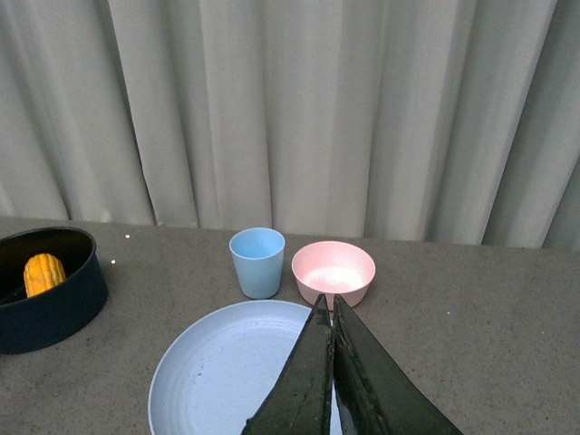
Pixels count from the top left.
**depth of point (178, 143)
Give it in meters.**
Point (178, 143) sits about 0.612 m away.

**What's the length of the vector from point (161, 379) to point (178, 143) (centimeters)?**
About 38.2 cm, straight-line.

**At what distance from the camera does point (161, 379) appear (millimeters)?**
Roughly 382 mm from the viewpoint.

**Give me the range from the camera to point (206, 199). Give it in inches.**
I'd estimate 26.7 in.

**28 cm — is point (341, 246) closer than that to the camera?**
nope

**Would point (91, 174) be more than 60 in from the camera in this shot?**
nope

